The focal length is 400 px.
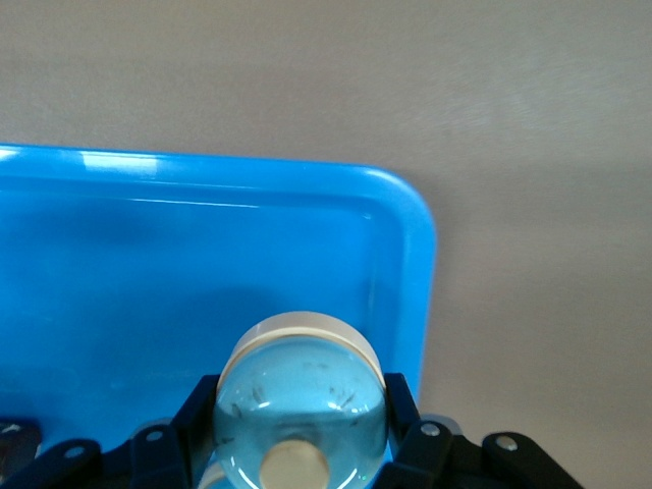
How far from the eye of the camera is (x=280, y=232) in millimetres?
208

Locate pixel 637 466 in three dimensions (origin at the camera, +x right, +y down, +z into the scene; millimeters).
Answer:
(189, 135, 240)

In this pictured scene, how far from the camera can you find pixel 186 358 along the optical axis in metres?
0.224

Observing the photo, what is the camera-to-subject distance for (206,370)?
22.5 centimetres

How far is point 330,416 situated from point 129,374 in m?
0.162

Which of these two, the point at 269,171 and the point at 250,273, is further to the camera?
the point at 250,273

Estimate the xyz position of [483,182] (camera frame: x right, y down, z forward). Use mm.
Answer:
(81, -33, 206)

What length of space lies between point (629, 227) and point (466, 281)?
0.298ft

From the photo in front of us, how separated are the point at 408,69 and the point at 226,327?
16.6 cm

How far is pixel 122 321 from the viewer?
0.723 feet

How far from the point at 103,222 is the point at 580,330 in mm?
270

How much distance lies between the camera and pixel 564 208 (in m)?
0.208

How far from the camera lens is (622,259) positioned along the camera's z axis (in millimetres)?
213

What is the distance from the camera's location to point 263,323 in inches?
5.74

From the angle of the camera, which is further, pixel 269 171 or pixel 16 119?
pixel 16 119

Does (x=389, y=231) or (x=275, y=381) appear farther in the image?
(x=389, y=231)

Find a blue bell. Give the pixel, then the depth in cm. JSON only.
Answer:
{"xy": [301, 397], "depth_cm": 11.6}

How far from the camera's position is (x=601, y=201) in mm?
207
